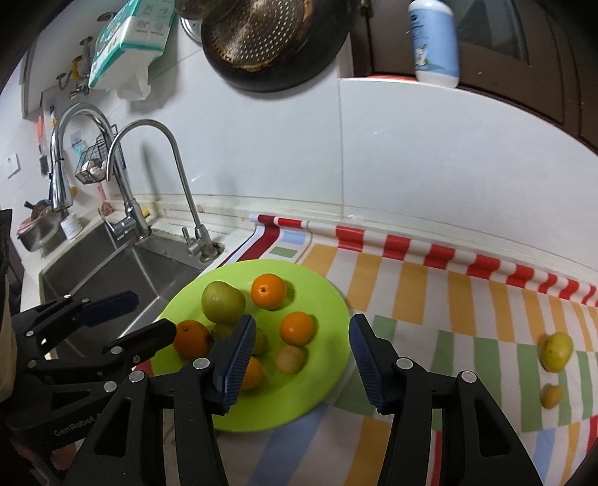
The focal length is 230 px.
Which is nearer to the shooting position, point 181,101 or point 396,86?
point 396,86

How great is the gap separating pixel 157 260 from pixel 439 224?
51.4cm

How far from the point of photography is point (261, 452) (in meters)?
0.137

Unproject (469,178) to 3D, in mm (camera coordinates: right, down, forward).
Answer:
(214, -101, 226)

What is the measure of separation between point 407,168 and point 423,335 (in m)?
0.204

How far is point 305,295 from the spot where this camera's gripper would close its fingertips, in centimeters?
13.7

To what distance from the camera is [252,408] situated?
161 millimetres

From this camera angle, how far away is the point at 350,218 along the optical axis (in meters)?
0.340

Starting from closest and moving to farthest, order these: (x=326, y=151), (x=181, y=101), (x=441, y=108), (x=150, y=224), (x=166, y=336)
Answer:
(x=166, y=336) < (x=441, y=108) < (x=326, y=151) < (x=181, y=101) < (x=150, y=224)

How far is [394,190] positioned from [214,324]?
28.5 centimetres

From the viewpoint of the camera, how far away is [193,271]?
0.372m

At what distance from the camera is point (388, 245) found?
30.8cm

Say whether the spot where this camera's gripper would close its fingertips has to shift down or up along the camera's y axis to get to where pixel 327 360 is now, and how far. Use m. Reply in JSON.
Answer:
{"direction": "down", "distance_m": 0.057}

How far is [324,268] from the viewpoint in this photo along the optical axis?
0.320 meters

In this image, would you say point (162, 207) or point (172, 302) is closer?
point (172, 302)

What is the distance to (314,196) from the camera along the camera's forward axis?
0.348 meters

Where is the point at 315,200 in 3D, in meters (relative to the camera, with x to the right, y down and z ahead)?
(0.020, -0.089, 0.351)

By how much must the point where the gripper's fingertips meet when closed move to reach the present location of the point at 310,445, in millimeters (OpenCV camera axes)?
(5, 117, 12)

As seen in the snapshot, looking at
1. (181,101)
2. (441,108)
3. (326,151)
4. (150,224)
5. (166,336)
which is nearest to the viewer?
(166,336)

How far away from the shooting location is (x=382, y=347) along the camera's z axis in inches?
3.43

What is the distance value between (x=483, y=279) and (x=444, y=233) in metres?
0.096

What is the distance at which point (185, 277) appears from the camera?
1.188ft

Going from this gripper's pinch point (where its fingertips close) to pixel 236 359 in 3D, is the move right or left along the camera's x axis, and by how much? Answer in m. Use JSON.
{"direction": "left", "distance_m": 0.027}

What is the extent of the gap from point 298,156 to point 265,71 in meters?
0.137

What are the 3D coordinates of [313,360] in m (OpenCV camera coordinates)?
(0.010, 0.096, 0.198)

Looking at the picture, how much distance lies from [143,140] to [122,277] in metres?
0.348

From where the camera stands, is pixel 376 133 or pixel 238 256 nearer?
pixel 376 133
